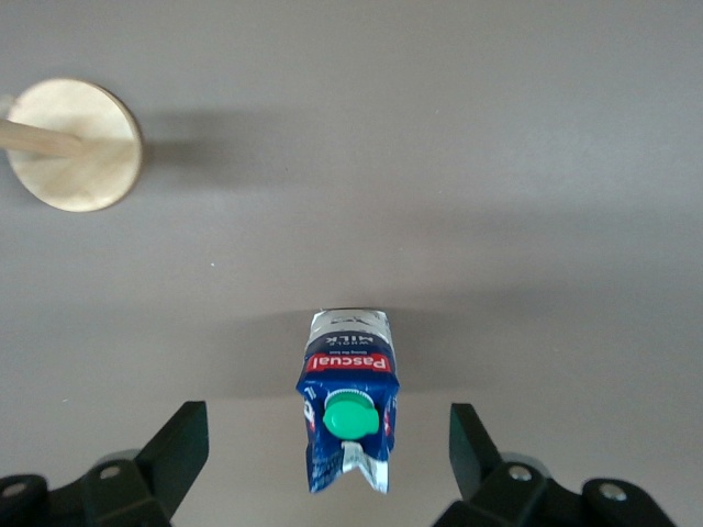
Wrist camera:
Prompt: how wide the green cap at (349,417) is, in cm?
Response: 3.4 centimetres

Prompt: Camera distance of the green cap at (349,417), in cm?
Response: 26.5 centimetres

